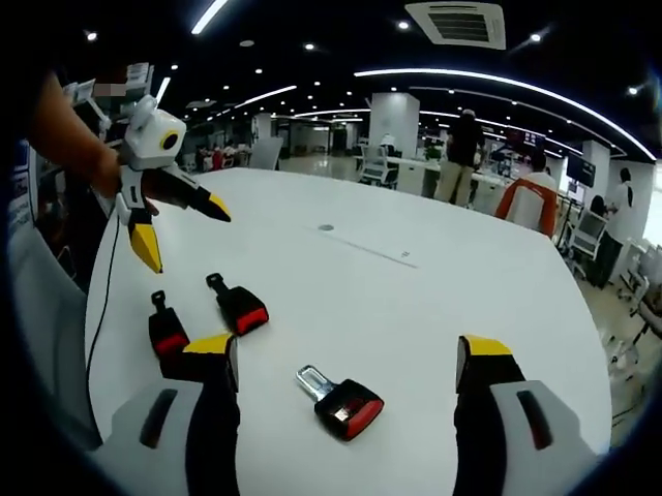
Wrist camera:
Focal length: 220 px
Q: Report the depth value at the point at (215, 140). Round it.
A: 17 ft.
Q: Can you see whether the point at (238, 109) or the point at (374, 207) is farther from the camera?
A: The point at (238, 109).
Q: So how far away from us is the point at (188, 106) in this picture? Round it.
A: 15 ft.
Q: quick q: the point at (462, 90) farther from cam than the point at (168, 131)? True or false?
A: True.
